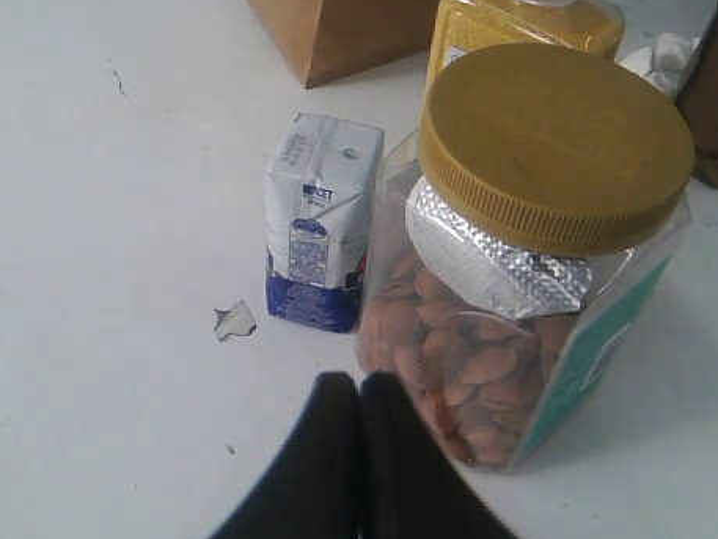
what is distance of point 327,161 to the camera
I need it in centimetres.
around 32.3 cm
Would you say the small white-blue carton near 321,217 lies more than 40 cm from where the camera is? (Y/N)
N
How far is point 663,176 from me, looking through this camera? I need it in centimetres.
around 24.9 cm
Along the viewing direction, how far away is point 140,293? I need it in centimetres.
around 39.1 cm
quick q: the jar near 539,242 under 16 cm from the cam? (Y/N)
N
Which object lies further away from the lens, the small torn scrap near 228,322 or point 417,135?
the small torn scrap near 228,322
